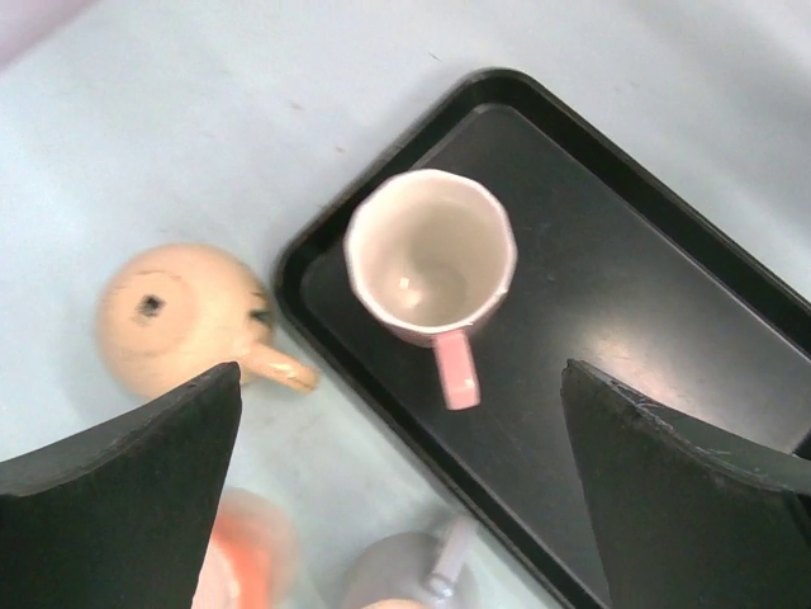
- Relative to the beige mug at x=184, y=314, which way, left or right in the camera view, is the gripper's sideways misalignment?
(a) right (b) left
- a
- Measuring the beige mug's sideways offset from the gripper along the camera's left-to-right axis, is it positive or negative?
(a) positive (b) negative
- b
